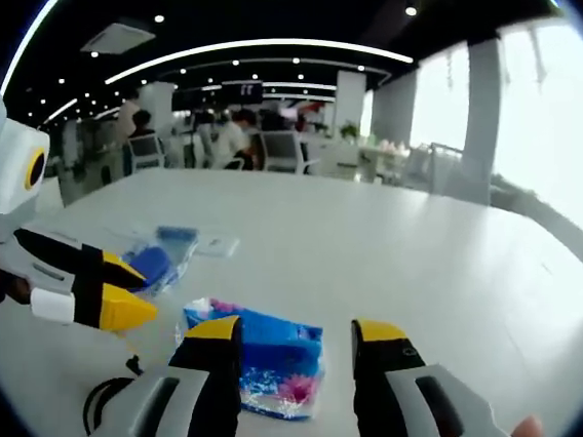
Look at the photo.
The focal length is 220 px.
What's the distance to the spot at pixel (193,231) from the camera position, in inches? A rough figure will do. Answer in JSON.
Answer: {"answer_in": 13}
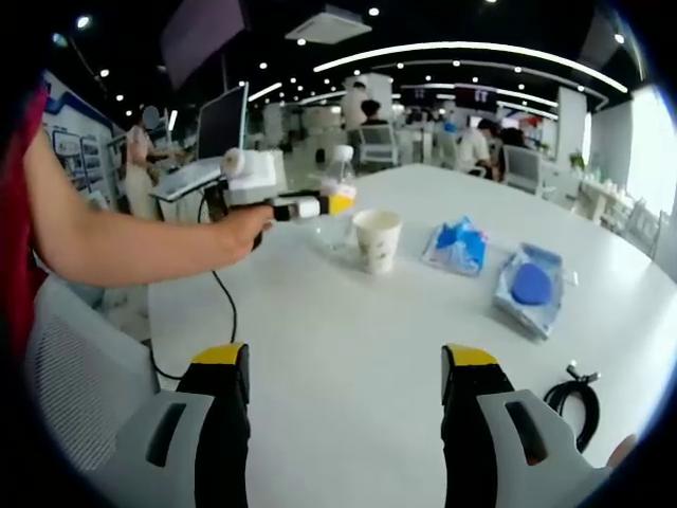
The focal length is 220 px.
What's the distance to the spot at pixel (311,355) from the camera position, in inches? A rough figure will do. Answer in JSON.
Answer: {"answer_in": 9}
